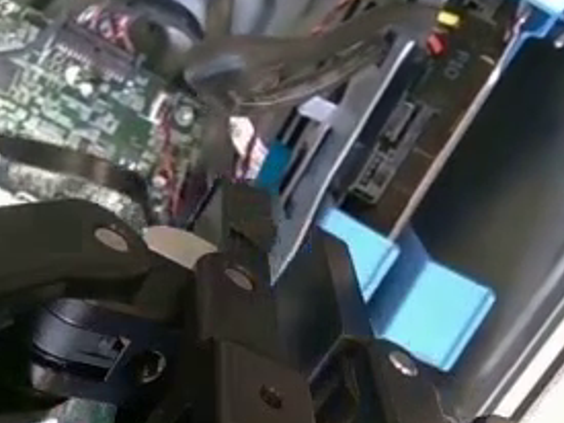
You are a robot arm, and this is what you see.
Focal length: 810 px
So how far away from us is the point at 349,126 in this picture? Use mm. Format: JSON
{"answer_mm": 221}
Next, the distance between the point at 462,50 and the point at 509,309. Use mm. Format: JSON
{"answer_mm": 84}
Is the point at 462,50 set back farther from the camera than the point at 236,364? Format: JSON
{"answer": true}
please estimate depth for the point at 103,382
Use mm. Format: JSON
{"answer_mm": 105}
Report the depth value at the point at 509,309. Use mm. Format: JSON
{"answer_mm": 238}
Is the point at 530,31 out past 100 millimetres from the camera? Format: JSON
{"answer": true}
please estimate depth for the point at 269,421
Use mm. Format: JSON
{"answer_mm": 86}
